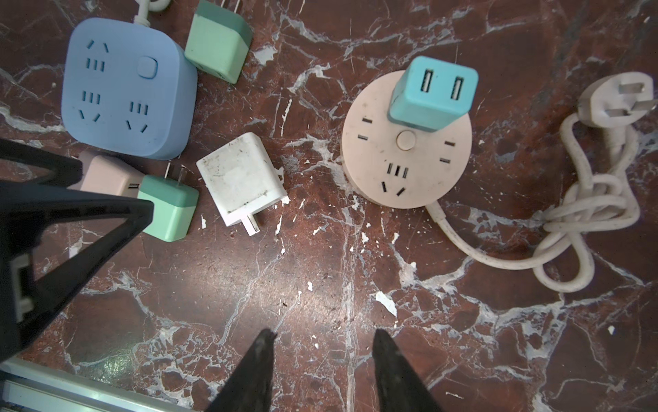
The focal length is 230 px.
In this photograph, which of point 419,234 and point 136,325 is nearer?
point 419,234

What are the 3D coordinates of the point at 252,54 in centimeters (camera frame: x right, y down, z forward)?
(-6.2, -13.2, 21.3)

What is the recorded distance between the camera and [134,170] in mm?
214

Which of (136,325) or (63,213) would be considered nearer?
(63,213)

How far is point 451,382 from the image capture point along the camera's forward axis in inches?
8.70

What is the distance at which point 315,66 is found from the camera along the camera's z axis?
8.30 inches

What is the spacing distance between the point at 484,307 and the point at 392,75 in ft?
0.688

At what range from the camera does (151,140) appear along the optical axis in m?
0.192

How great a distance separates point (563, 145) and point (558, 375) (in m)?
0.197

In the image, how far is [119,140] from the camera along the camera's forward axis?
194 mm

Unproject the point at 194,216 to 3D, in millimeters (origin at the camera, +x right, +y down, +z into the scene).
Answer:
(-123, 7, 226)

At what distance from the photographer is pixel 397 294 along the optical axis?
219 millimetres

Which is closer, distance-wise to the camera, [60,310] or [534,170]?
[60,310]

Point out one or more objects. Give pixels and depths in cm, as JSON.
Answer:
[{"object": "cyan plug", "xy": [433, 93], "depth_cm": 13.6}, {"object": "round pink power strip", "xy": [405, 171], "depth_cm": 18.3}]

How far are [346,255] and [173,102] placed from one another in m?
0.192

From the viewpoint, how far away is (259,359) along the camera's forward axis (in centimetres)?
7.5

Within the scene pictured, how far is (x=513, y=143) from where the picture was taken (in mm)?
205

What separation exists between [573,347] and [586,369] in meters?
0.023
